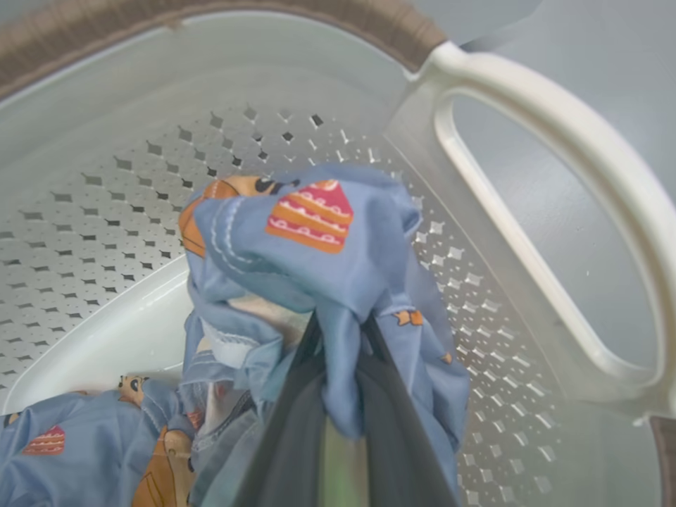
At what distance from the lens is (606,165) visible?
6.7 cm

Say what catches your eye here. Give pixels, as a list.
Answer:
- clothes (309, 239)

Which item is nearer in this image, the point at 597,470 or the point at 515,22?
the point at 597,470

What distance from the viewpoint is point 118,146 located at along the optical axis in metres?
0.111

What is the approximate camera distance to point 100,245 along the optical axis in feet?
0.506

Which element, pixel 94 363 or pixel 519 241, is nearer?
pixel 519 241

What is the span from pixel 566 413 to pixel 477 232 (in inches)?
2.57

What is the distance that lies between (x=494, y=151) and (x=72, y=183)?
24.2 cm

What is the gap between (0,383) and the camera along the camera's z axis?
172mm

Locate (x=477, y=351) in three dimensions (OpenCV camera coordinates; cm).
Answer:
(5.4, 3.8, 13.7)

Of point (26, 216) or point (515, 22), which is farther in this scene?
point (515, 22)

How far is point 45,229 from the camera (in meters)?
0.127

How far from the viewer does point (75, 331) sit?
0.189 meters

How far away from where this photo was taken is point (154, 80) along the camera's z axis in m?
0.094

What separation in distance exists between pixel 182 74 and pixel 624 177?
0.358ft

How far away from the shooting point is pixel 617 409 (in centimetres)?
9.4

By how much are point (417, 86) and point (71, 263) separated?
160mm

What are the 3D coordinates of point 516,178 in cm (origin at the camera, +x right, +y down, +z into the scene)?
(12.5, -5.2, 24.3)
